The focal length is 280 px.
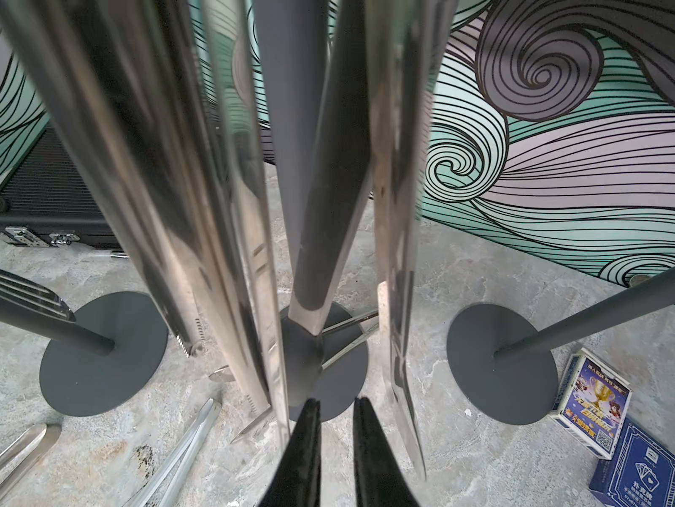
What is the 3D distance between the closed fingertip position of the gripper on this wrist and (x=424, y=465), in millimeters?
287

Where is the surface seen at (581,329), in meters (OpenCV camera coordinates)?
(0.217, 0.063, 0.258)

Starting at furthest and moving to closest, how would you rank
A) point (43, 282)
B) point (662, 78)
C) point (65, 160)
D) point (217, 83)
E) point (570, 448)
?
point (65, 160) > point (43, 282) > point (570, 448) > point (662, 78) > point (217, 83)

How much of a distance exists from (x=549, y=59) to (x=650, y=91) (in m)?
0.098

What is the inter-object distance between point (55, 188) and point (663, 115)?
73.3 cm

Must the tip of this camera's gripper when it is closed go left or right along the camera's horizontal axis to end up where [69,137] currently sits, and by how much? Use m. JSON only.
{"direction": "left", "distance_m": 0.062}

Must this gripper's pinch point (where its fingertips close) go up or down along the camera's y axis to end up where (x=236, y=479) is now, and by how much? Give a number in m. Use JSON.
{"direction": "down", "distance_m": 0.169}

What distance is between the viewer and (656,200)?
0.349 metres

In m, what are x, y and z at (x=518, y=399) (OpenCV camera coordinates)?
(0.224, 0.168, 0.359)

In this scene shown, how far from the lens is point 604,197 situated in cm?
37.4

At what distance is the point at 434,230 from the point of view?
1.572ft

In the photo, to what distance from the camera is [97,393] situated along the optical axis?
1.043 feet

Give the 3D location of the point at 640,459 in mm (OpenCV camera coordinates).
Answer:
(337, 214, 326)

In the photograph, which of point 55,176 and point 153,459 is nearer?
point 153,459

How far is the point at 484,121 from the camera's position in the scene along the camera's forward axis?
0.367 metres

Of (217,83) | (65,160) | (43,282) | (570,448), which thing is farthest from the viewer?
(65,160)

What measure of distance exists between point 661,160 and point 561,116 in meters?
0.113

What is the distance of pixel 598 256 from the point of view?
1.428ft

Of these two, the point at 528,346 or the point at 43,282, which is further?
the point at 43,282

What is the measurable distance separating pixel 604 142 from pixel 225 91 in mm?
431

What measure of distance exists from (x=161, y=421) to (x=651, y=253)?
0.658 m

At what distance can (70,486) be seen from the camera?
0.278m

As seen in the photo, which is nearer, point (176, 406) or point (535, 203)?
point (176, 406)

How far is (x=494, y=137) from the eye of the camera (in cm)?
37.8

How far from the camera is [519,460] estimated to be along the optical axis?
32.9 centimetres

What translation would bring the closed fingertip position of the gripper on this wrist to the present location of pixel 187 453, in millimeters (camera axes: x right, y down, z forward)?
(-159, 148, 205)

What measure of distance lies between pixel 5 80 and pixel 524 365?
0.917 m
